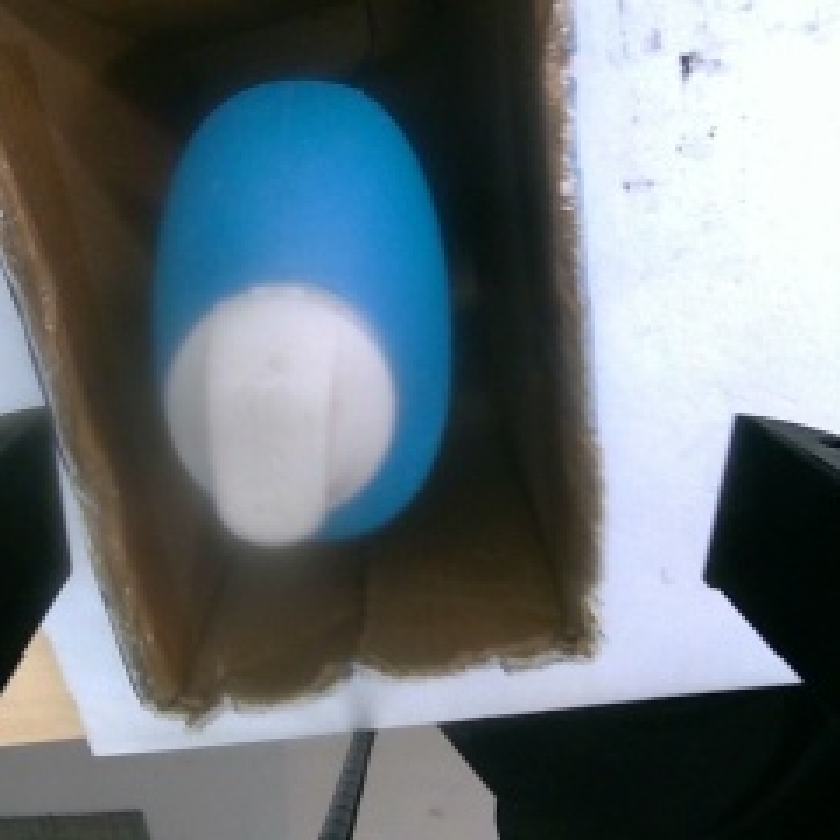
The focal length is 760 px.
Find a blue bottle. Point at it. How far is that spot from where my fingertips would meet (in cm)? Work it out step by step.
Where the fingertips would meet: at (376, 471), depth ≈ 11.4 cm
Blue bottle: at (306, 306), depth ≈ 11.4 cm
Forward = object depth − fingertip depth = 11.4 − 11.4 = 0.0 cm
Right of the fingertips ≈ -1.0 cm
Down from the fingertips ≈ -2.5 cm
Straight-line distance = √(forward² + right² + down²) = √(0.0² + (-1.0)² + (-2.5)²) = 2.7 cm
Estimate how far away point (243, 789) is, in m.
1.214
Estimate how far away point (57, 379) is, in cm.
14.4
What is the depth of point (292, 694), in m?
0.160
